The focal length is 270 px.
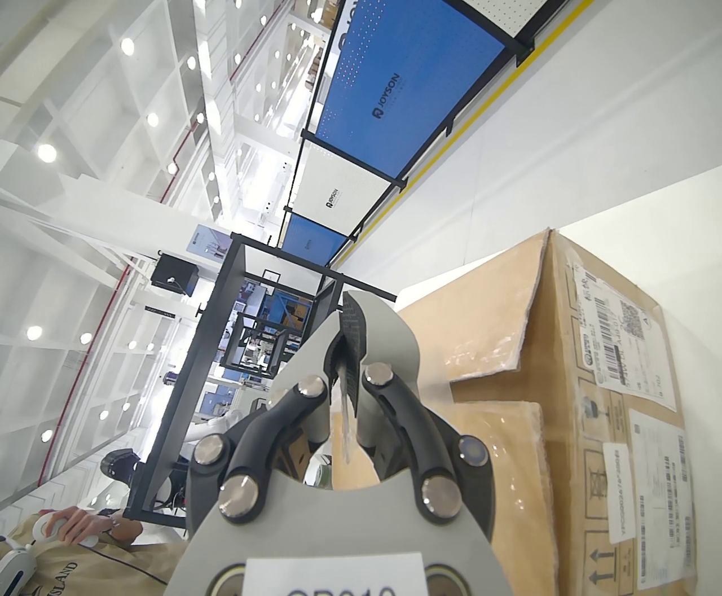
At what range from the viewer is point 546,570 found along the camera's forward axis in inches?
4.44

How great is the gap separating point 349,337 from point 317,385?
0.092 ft

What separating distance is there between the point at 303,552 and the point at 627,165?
1265 mm

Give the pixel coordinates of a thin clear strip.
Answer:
(346, 423)

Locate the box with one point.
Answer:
(497, 468)

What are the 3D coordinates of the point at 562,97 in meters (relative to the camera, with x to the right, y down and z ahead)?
(0.984, -0.926, 1.149)

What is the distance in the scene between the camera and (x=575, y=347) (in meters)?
0.148

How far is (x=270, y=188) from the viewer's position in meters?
4.891

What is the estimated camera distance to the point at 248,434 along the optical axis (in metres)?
0.069

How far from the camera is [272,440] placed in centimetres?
6.8

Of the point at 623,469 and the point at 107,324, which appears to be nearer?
the point at 623,469

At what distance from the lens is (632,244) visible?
26.0cm

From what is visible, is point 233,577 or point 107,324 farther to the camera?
point 107,324

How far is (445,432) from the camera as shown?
74 mm

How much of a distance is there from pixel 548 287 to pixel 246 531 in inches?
7.45

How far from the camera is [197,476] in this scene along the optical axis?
0.065m

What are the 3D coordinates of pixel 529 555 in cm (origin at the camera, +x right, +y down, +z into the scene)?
(8.7, 12.4, 12.1)

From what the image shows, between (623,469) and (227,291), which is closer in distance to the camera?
(623,469)

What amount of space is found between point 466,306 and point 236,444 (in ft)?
0.681
